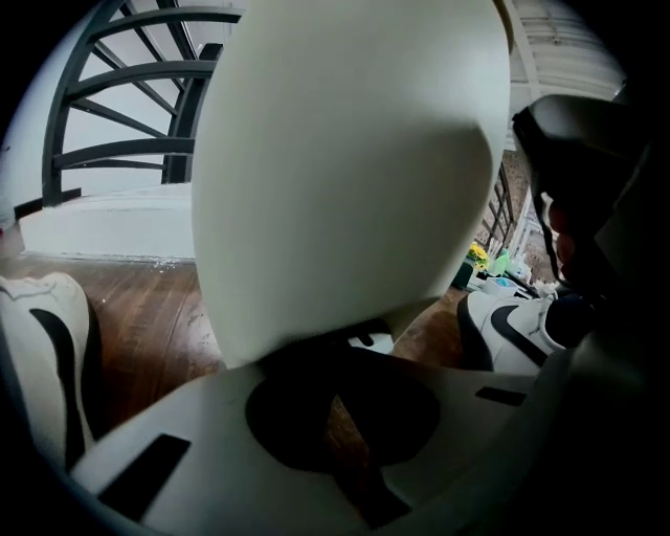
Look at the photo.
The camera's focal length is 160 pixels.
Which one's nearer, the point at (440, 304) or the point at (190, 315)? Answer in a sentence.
The nearer to the camera, of the point at (440, 304) and the point at (190, 315), is the point at (190, 315).

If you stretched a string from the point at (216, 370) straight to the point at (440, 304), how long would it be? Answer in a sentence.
Measured in 3D, the distance from the point at (216, 370) to the point at (440, 304) is 45.4 cm.

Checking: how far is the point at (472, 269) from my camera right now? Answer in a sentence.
The camera's distance to the point at (472, 269) comes out to 47.5 cm.

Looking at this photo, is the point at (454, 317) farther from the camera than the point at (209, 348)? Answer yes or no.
yes

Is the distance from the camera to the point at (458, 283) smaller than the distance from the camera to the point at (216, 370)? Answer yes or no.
no

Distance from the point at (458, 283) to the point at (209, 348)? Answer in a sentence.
In the real scene, the point at (209, 348) and the point at (458, 283) are separated by 71.0 cm, point to point.

